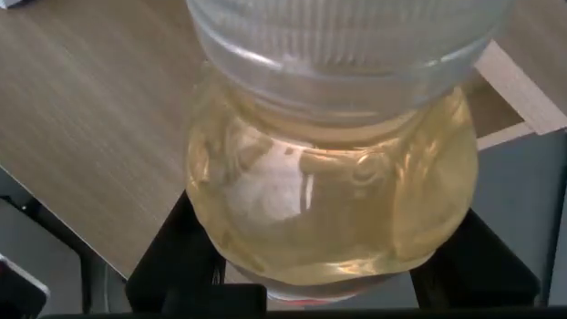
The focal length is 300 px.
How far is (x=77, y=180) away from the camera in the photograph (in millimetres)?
330

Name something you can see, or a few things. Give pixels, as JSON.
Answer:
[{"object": "bottle", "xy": [331, 168]}]

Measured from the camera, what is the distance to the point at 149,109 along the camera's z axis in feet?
1.28

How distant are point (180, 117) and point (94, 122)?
100 millimetres

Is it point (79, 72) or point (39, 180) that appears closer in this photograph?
point (39, 180)

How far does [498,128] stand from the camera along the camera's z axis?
0.31m

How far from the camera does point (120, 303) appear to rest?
0.89m

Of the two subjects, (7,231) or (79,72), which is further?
(7,231)

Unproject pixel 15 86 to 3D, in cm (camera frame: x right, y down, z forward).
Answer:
(-30.7, -8.4, 33.6)

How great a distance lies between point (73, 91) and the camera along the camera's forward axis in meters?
0.36

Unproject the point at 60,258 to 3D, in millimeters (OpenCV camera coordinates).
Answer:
(-661, 294, 877)

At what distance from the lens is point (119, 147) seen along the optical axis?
0.36 m

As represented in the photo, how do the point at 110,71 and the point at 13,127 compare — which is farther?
the point at 110,71

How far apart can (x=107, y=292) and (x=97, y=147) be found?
753mm

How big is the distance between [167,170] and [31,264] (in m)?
0.80

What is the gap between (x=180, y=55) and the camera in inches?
17.10

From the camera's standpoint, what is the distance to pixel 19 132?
12.71 inches
